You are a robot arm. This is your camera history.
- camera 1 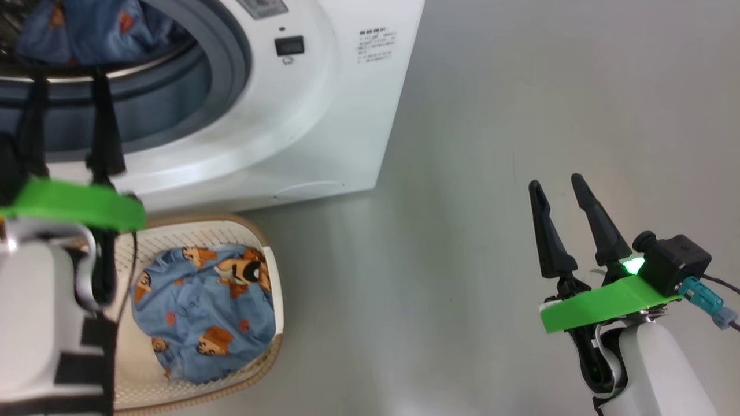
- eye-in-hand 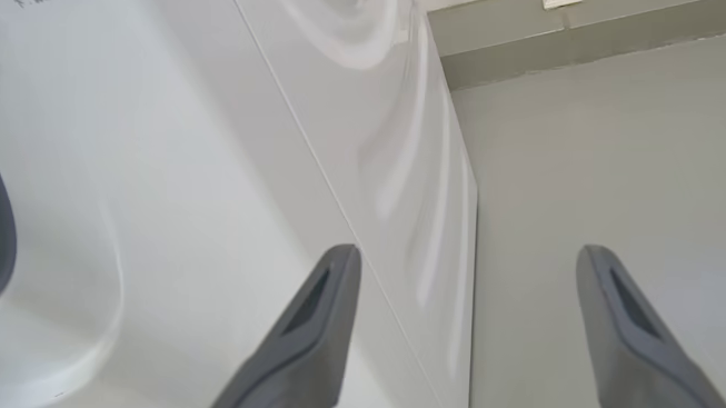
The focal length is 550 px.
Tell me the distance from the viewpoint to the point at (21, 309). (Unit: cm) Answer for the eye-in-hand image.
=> Approximately 37.1 cm
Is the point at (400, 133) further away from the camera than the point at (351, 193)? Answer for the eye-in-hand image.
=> Yes
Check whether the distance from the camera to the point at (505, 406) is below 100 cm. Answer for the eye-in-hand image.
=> Yes
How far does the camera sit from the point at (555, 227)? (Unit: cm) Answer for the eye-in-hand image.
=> Approximately 64.9 cm
